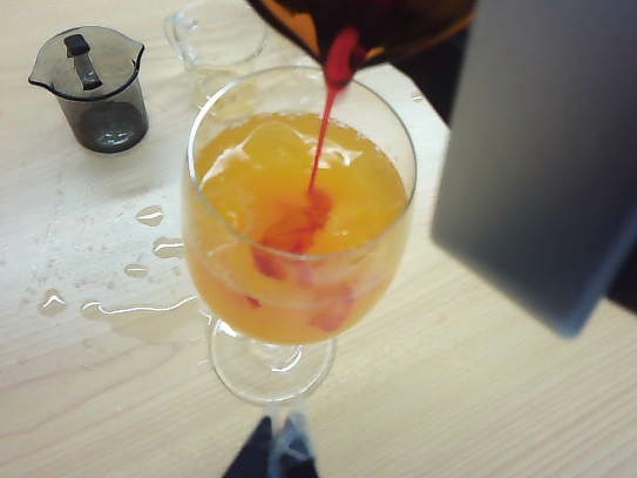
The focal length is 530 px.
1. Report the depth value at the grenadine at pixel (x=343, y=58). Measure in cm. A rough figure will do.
11 centimeters, roughly.
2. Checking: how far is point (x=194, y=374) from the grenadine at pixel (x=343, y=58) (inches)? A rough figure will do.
I get 10 inches.
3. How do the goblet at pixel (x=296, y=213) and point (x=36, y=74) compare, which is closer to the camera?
The goblet at pixel (x=296, y=213) is nearer the lens.
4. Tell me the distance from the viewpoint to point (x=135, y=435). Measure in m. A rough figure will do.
It's roughly 0.29 meters from the lens.
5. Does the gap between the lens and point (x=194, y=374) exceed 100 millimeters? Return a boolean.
True
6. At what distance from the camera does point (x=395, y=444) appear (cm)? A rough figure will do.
Around 31 centimeters.
